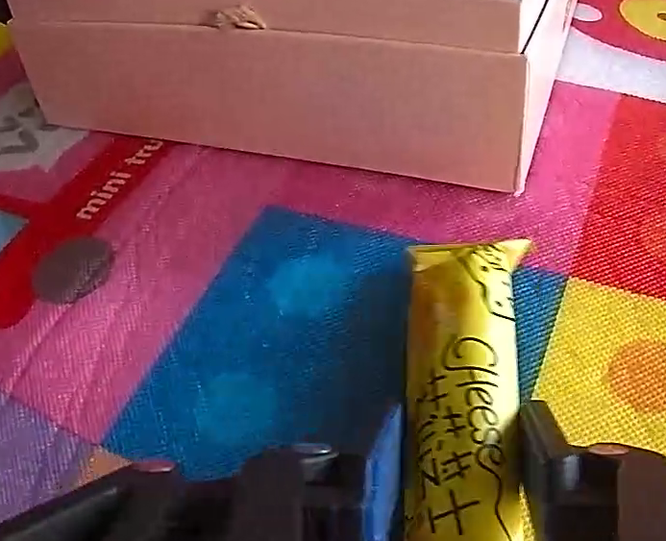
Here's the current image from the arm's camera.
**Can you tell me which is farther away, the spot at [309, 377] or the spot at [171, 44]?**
the spot at [171, 44]

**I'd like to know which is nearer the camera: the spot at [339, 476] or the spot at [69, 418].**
the spot at [339, 476]

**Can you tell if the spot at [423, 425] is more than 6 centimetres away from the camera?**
yes

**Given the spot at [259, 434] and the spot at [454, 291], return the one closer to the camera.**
the spot at [454, 291]

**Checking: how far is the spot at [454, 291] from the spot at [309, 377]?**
approx. 5.3 centimetres

